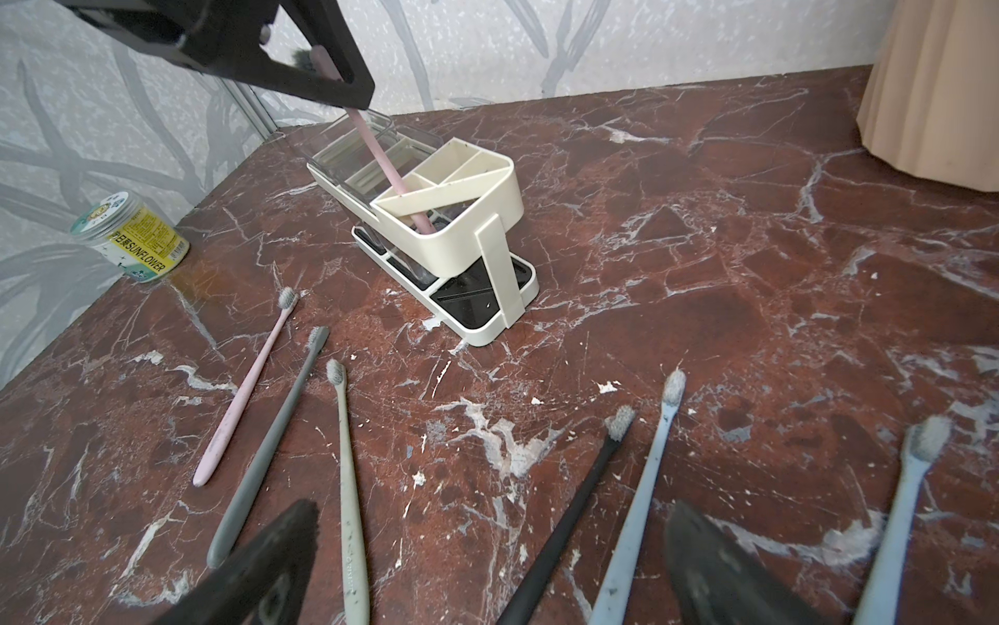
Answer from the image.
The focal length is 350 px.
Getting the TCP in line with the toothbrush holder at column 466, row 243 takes 1 in to the left and 1 in up.
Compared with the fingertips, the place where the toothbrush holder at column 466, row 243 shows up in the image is higher.
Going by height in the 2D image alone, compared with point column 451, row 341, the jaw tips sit lower.
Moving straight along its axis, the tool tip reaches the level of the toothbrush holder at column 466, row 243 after 6 in.
